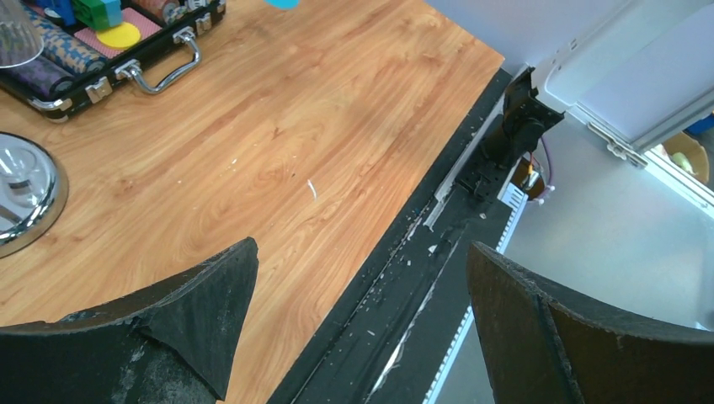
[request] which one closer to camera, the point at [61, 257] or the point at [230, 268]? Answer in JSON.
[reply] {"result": "point at [230, 268]"}
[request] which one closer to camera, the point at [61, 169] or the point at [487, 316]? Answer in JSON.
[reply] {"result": "point at [487, 316]"}
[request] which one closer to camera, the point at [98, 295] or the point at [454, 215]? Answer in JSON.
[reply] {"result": "point at [98, 295]"}
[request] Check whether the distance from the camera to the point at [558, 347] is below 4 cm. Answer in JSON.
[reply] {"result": false}
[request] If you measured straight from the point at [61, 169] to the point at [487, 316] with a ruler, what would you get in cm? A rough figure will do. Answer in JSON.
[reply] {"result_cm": 47}
